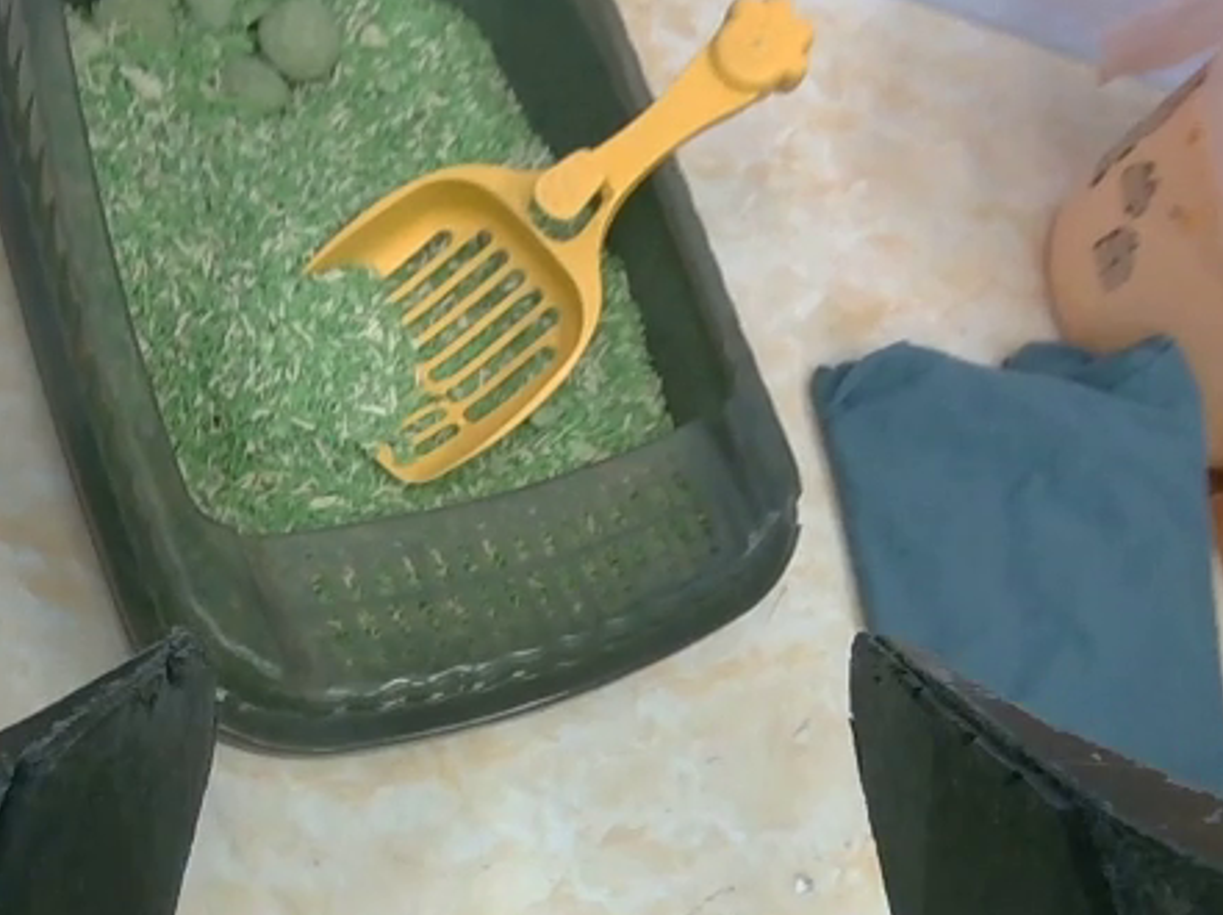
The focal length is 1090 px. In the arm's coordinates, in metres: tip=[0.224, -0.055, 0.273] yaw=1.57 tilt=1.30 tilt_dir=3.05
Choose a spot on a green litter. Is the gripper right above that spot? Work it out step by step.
Green litter: pixel (281, 370)
Where the gripper would land: (302, 871)
Error right in the picture ≈ -0.028 m
Error up in the picture ≈ 0.174 m
Picture right, in the arm's axes = (cos(yaw), sin(yaw)) = (cos(1.57), sin(1.57)) = (0.001, 1.000)
Picture up, in the arm's axes = (-sin(yaw), cos(yaw)) = (-1.000, 0.001)
Move = error right * picture right + error up * picture up = -0.028 * (0.001, 1.000) + 0.174 * (-1.000, 0.001) = (-0.174, -0.028) m
Target = tip + move = (0.224, -0.055) + (-0.174, -0.028) = (0.050, -0.083) m
Distance to move = sqrt((-0.174)^2 + (-0.028)^2) = 0.176 m
Lined up (within 0.02 m)? 0.176 >= 0.02, so no
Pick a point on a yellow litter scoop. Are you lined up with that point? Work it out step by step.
Yellow litter scoop: pixel (486, 248)
Where the gripper would land: (302, 871)
Error right in the picture ≈ 0.046 m
Error up in the picture ≈ 0.237 m
Picture right, in the arm's axes = (cos(yaw), sin(yaw)) = (cos(1.57), sin(1.57)) = (0.001, 1.000)
Picture up, in the arm's axes = (-sin(yaw), cos(yaw)) = (-1.000, 0.001)
Move = error right * picture right + error up * picture up = 0.046 * (0.001, 1.000) + 0.237 * (-1.000, 0.001) = (-0.237, 0.046) m
Target = tip + move = (0.224, -0.055) + (-0.237, 0.046) = (-0.013, -0.009) m
Distance to move = sqrt((-0.237)^2 + 0.046^2) = 0.241 m
Lined up (within 0.02 m)? 0.241 >= 0.02, so no
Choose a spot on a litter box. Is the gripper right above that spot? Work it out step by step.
Litter box: pixel (397, 628)
Where the gripper would land: (302, 871)
Error right in the picture ≈ 0.015 m
Error up in the picture ≈ 0.067 m
Picture right, in the arm's axes = (cos(yaw), sin(yaw)) = (cos(1.57), sin(1.57)) = (0.001, 1.000)
Picture up, in the arm's axes = (-sin(yaw), cos(yaw)) = (-1.000, 0.001)
Move = error right * picture right + error up * picture up = 0.015 * (0.001, 1.000) + 0.067 * (-1.000, 0.001) = (-0.067, 0.015) m
Target = tip + move = (0.224, -0.055) + (-0.067, 0.015) = (0.157, -0.040) m
Distance to move = sqrt((-0.067)^2 + 0.015^2) = 0.069 m
Lined up (within 0.02 m)? 0.069 >= 0.02, so no
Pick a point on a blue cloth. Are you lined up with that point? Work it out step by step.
Blue cloth: pixel (1021, 497)
Where the gripper would land: (302, 871)
Error right in the picture ≈ 0.313 m
Error up in the picture ≈ 0.175 m
Picture right, in the arm's axes = (cos(yaw), sin(yaw)) = (cos(1.57), sin(1.57)) = (0.001, 1.000)
Picture up, in the arm's axes = (-sin(yaw), cos(yaw)) = (-1.000, 0.001)
Move = error right * picture right + error up * picture up = 0.313 * (0.001, 1.000) + 0.175 * (-1.000, 0.001) = (-0.175, 0.313) m
Target = tip + move = (0.224, -0.055) + (-0.175, 0.313) = (0.049, 0.258) m
Distance to move = sqrt((-0.175)^2 + 0.313^2) = 0.359 m
Lined up (within 0.02 m)? 0.359 >= 0.02, so no
